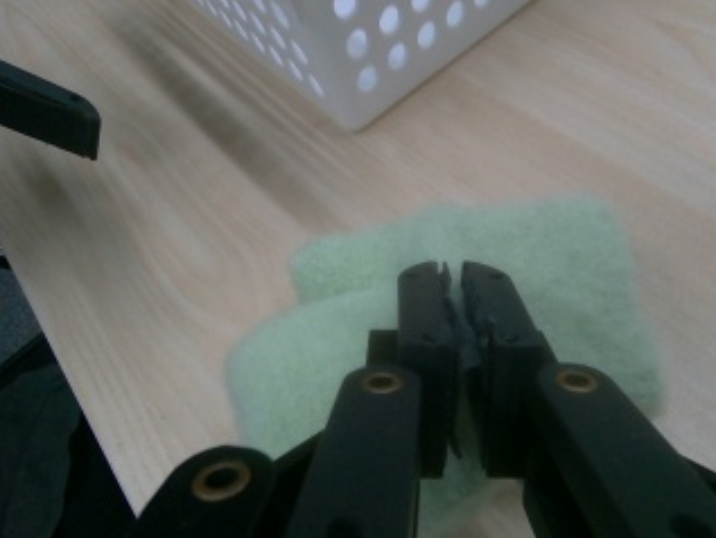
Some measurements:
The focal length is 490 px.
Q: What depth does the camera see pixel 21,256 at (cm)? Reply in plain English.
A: 22.3 cm or so.
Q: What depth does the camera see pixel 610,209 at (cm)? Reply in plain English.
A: 15.6 cm or so.
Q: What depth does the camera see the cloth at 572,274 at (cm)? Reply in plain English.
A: 14.3 cm or so.
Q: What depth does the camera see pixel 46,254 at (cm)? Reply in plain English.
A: 21.9 cm or so.
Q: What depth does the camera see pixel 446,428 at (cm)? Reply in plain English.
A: 7.5 cm or so.
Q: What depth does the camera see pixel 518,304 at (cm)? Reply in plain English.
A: 8.6 cm or so.
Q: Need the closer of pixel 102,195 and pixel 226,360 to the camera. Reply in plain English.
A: It looks like pixel 226,360 is nearer.
